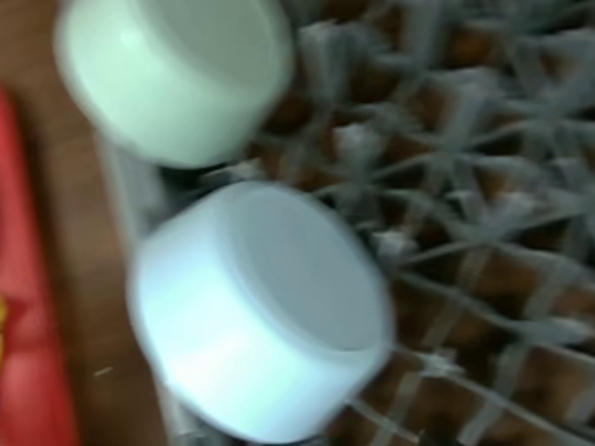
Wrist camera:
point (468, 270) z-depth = 32 cm
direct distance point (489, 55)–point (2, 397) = 37 cm
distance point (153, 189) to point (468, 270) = 17 cm
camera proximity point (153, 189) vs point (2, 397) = Point (153, 189)
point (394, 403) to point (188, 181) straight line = 17 cm
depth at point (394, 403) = 32 cm
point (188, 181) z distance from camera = 33 cm
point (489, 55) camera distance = 35 cm
